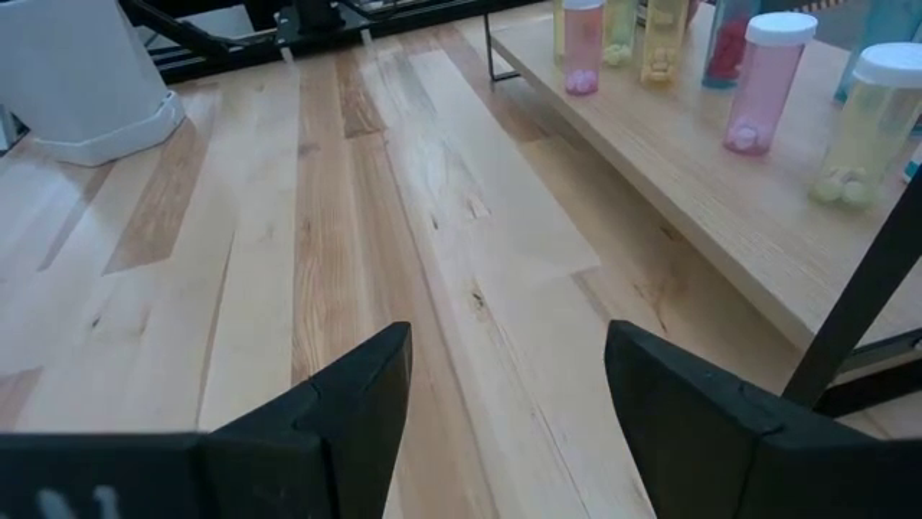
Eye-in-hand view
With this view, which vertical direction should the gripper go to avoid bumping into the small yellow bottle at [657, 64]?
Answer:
down
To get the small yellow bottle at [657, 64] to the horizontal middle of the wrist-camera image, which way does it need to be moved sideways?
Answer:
left
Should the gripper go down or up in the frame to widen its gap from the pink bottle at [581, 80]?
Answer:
down
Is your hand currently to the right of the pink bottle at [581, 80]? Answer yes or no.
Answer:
no
